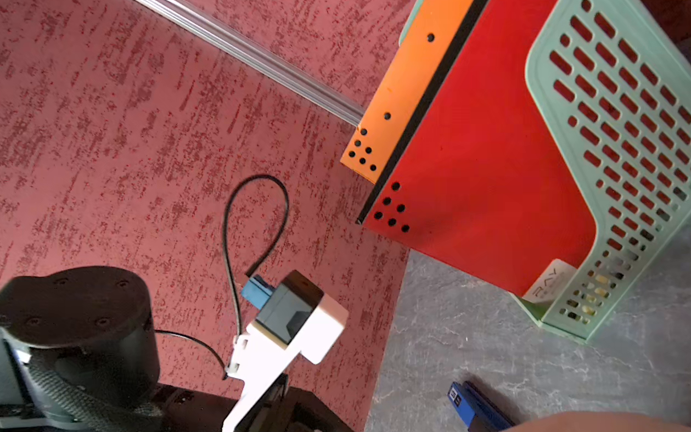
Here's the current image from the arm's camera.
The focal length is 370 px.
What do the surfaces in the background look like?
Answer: One is a mottled reddish-pink surface, and the other is grey with a marbled look.
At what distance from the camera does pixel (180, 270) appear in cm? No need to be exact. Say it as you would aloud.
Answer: seventy-three centimetres
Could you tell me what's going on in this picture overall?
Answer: The view is tilted and shows a pale green perforated holder with red and orange folder-like items in it. Dark robot or gripper parts with a small camera-like module and a thin black cable fill the lower left. A small blue object lies near the bottom edge.
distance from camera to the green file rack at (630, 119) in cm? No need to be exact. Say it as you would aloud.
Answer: thirty centimetres
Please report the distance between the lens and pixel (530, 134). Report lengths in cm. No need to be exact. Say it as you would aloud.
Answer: thirty centimetres
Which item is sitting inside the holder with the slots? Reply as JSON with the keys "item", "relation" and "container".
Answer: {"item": "red folder-like item", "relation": "in", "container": "pale green perforated holder"}
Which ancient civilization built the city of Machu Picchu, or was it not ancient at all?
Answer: Machu Picchu was built by the Inca in the 15th century, so it is not truly ancient.
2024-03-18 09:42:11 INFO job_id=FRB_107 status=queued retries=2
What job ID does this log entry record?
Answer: The log entry records the job ID FRB_107.
